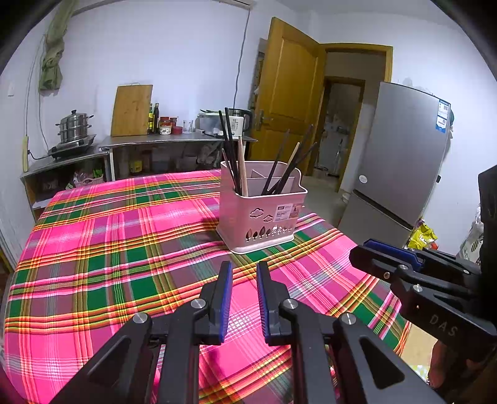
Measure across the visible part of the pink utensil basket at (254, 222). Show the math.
Real size ~ 17.7 cm
Edge pixels: (259, 249), (265, 161)
Size in the image = sqrt((265 - 259)**2 + (249 - 161)**2) = 88 px
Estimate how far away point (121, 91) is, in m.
1.030
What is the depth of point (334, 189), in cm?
304.9
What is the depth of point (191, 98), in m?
1.405
